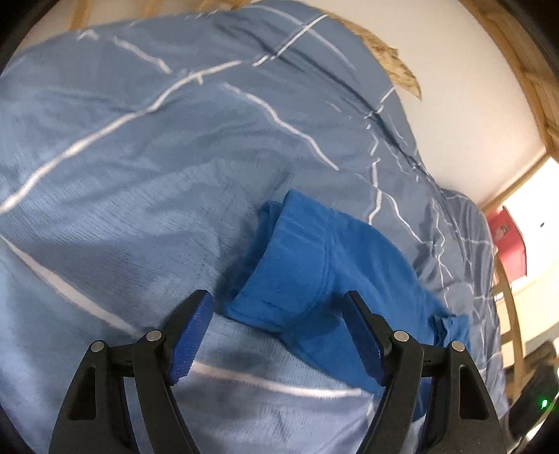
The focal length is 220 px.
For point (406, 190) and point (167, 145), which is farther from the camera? Looks like point (406, 190).
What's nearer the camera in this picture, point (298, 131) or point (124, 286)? point (124, 286)
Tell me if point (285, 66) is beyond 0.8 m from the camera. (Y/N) N
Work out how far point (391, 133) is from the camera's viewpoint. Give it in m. I'd estimate 0.603 m.
